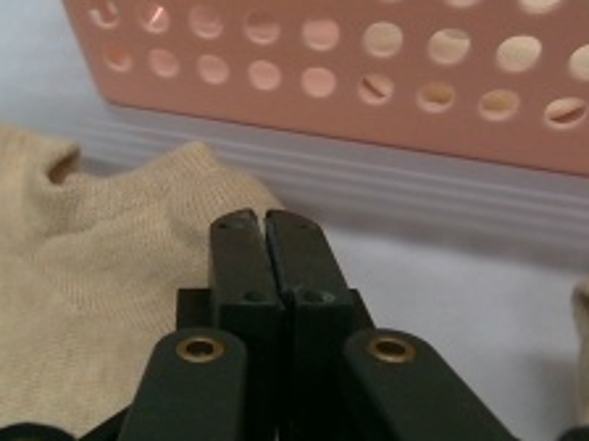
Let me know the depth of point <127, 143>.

6.8 in

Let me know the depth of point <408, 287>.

5.6 in

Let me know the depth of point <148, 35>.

6.0 in

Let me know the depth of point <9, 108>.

7.2 in

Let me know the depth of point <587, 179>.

6.5 in

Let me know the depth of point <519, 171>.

6.5 in

